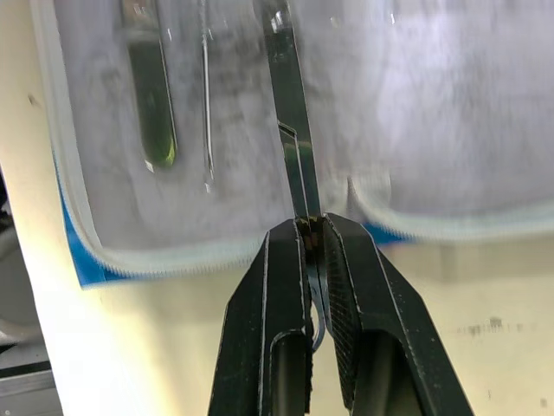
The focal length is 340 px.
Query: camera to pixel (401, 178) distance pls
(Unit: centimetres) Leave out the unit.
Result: 11.7
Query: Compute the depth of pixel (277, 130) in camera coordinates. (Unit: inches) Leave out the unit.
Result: 4.4
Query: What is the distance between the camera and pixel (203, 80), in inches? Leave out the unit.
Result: 4.5
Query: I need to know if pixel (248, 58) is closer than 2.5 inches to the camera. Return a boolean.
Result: False
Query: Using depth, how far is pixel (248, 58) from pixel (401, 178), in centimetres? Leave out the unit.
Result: 6.5
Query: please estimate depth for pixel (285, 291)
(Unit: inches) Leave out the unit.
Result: 2.6
